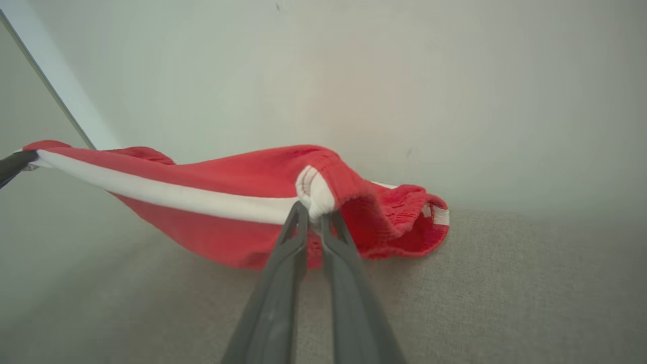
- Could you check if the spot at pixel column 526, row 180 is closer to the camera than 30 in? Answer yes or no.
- Yes
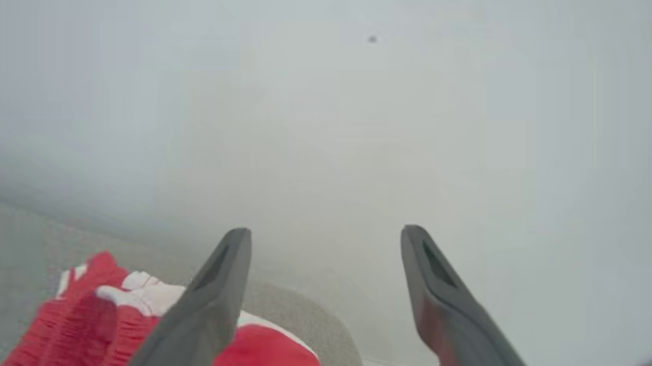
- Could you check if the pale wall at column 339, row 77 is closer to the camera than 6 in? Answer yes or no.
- No
